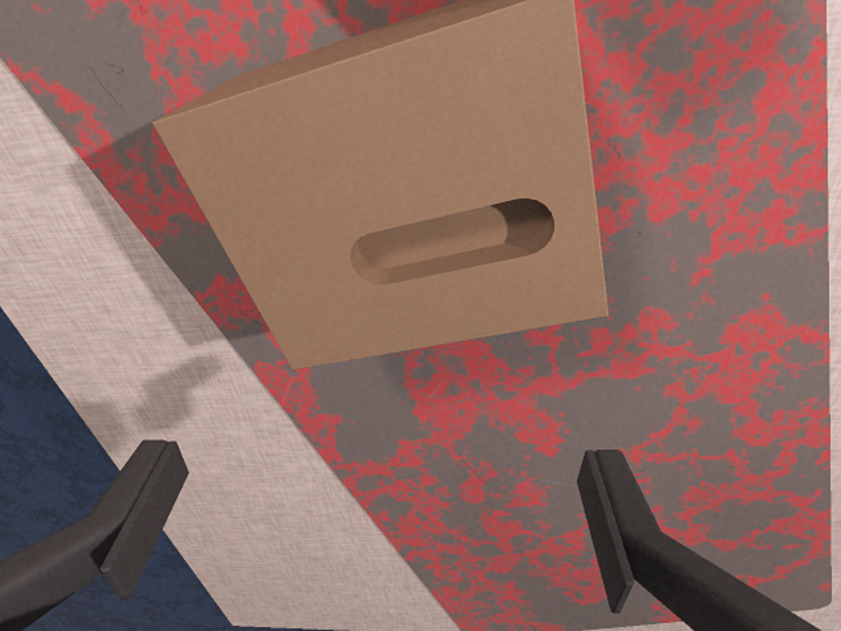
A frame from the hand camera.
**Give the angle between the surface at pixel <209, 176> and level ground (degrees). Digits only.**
0

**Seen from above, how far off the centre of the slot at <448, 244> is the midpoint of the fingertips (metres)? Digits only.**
0.02

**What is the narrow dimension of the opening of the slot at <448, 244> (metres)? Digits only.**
0.02

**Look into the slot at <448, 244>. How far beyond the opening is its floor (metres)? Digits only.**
0.01

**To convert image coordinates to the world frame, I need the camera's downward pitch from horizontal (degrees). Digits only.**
54

